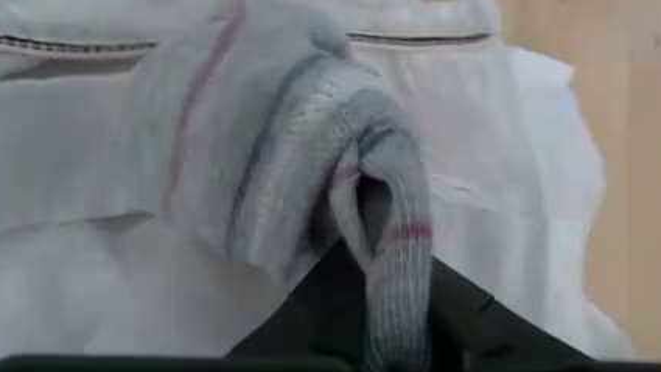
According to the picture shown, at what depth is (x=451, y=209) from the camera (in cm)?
18.0

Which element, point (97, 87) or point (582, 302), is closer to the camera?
point (97, 87)

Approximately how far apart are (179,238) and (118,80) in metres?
0.051

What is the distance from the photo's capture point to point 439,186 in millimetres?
180

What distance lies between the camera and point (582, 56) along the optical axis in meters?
0.219

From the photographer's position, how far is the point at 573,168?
205mm

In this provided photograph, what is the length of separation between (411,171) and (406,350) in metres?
0.033

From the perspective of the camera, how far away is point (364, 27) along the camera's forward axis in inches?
6.82

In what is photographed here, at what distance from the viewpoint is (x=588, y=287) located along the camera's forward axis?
228mm

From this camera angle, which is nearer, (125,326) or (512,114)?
(125,326)

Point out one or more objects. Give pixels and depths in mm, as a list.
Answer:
- pale grey garment (324, 168): 106 mm

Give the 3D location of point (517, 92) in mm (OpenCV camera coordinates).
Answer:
(71, -36, 195)

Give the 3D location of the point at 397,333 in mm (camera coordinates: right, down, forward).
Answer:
(10, 21, 73)

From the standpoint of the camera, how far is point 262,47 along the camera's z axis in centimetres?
12.4

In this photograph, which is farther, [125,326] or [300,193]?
[125,326]

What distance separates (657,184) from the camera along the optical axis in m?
0.230

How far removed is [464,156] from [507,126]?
23 mm

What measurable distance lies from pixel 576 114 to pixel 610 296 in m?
0.086
